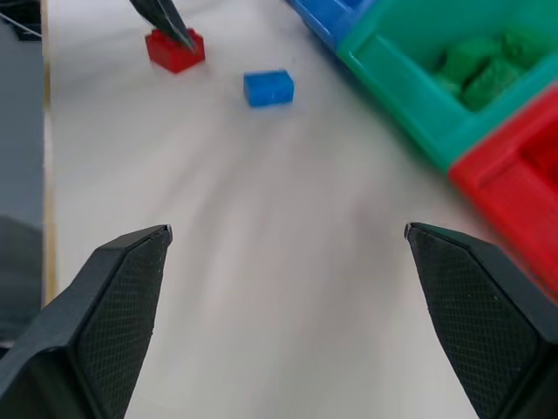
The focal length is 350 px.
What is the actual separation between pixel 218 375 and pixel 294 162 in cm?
12.6

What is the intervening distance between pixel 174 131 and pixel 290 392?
16.9cm

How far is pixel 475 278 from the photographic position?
0.230 ft

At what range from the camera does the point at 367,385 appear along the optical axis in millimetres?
134

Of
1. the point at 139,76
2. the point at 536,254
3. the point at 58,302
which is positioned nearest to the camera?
the point at 58,302

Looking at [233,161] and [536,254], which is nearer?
[536,254]

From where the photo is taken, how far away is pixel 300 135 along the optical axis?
0.228 m

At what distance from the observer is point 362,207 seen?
0.624 ft

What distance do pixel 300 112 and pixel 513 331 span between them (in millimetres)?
205

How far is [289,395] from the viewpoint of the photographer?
0.435 feet

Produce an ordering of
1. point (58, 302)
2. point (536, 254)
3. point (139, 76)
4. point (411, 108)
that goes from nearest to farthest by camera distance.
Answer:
point (58, 302), point (536, 254), point (411, 108), point (139, 76)

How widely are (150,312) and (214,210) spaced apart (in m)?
0.106

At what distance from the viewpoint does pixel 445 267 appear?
0.269 ft

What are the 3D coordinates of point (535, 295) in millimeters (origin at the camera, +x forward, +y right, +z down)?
(62, 48, 16)

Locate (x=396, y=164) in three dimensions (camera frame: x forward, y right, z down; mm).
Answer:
(211, 75, -27)

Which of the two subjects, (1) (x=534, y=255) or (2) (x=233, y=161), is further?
(2) (x=233, y=161)

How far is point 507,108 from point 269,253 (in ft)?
0.449

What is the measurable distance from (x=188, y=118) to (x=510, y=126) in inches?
7.37

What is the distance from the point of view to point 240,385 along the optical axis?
0.134 metres

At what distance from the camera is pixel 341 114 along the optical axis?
0.242m

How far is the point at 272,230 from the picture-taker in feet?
0.592

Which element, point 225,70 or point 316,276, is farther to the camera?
point 225,70

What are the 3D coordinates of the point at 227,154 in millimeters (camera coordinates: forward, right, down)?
(215, -29, -34)
